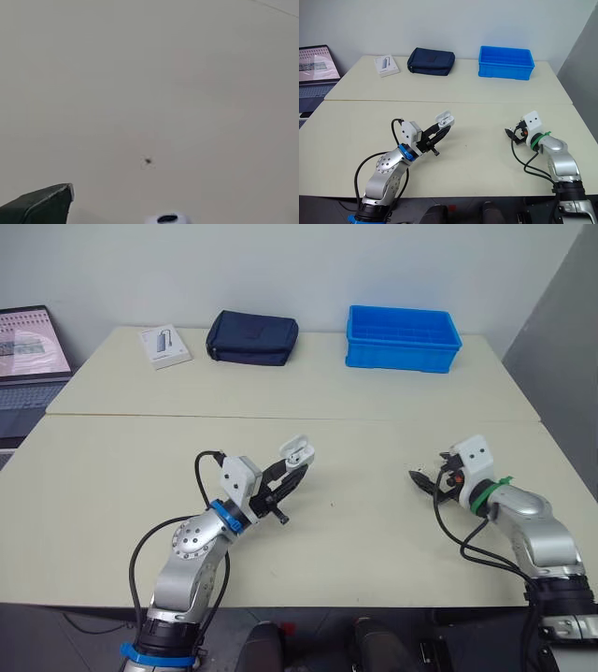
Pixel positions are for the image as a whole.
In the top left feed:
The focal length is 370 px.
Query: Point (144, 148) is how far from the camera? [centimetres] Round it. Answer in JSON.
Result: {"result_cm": 16}
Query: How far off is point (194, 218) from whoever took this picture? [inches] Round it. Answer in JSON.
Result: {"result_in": 5}
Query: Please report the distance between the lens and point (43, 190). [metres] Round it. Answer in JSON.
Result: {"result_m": 0.10}
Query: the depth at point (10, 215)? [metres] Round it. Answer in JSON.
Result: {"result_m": 0.07}
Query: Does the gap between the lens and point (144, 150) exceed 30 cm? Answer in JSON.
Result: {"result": false}
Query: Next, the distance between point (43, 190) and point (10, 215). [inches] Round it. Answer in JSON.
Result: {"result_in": 1}
